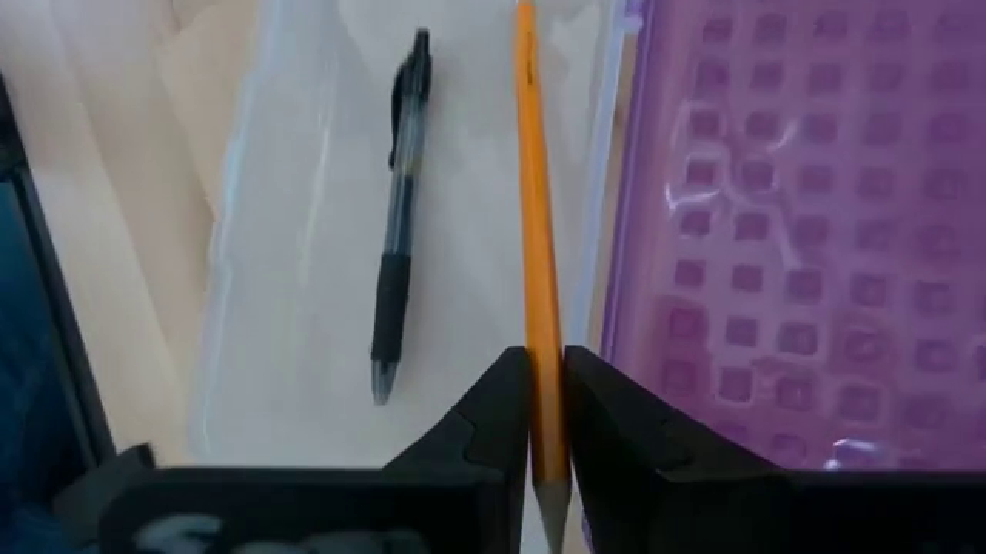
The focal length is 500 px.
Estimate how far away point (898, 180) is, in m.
0.144
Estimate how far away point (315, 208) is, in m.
0.203
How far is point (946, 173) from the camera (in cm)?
14.1
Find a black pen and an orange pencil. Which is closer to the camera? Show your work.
Black pen: pixel (412, 83), depth: about 18.8 cm
Orange pencil: pixel (549, 439), depth: about 8.9 cm
Compare the depths: 8.9 < 18.8
Answer: orange pencil
